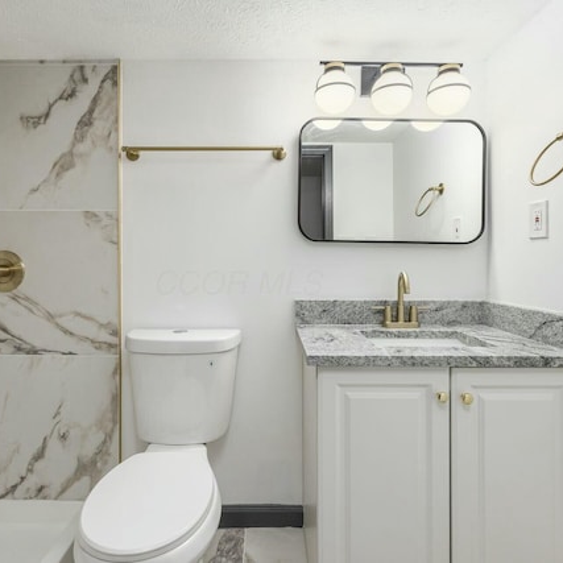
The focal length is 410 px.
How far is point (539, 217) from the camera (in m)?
1.335
